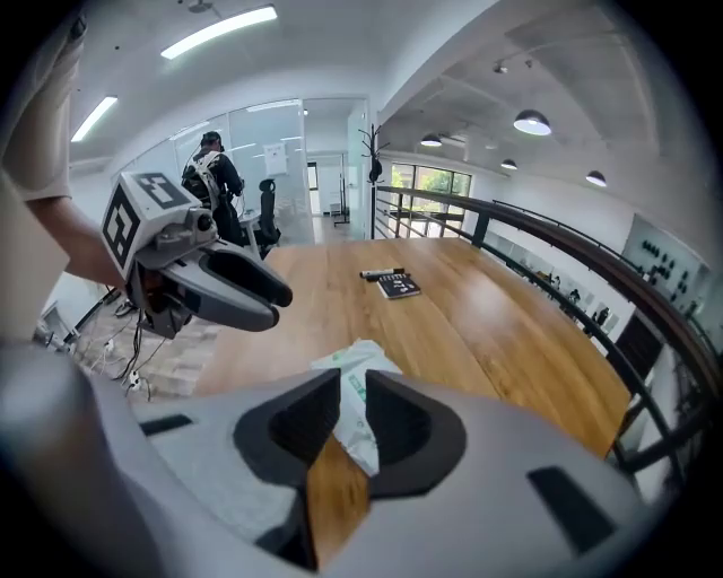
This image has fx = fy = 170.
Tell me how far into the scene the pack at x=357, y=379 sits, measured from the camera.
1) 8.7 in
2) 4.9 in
1

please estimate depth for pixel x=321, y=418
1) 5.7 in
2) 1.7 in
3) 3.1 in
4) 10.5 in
3

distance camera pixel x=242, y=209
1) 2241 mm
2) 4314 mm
1

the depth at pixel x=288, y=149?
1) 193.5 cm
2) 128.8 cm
1

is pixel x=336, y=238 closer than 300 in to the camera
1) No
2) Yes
2

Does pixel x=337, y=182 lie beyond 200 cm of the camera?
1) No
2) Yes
2

